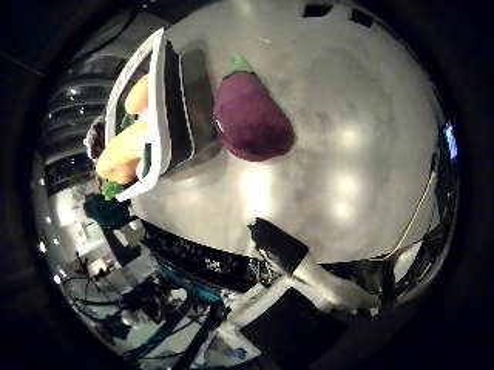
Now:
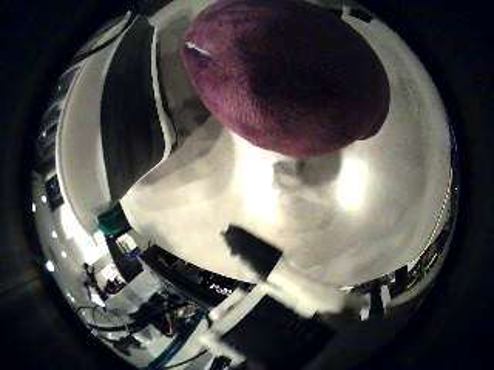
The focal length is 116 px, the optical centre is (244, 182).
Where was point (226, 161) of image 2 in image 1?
[224, 162]
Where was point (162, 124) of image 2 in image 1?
[192, 139]
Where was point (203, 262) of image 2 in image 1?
[200, 236]
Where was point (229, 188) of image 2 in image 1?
[224, 177]
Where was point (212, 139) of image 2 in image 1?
[218, 150]
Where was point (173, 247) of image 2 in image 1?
[177, 226]
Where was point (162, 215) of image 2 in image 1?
[175, 197]
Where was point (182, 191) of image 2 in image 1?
[195, 179]
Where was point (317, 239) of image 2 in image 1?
[273, 210]
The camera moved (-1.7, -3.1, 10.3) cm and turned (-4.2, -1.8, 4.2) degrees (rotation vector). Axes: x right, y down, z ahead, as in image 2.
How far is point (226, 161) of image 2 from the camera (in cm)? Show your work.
In image 1: (224, 162)
Lens distortion: small
Without the rotation = (224, 162) rotated by (4.2, 1.8, -4.2) degrees = (226, 155)
Shift in y = 155 − 161 = -6 px, too small to triangulate
Depth ≈ 11.5 cm
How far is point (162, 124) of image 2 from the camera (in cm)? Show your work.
In image 1: (192, 139)
Lens distortion: too large to triangulate
Depth ≈ 9.2 cm
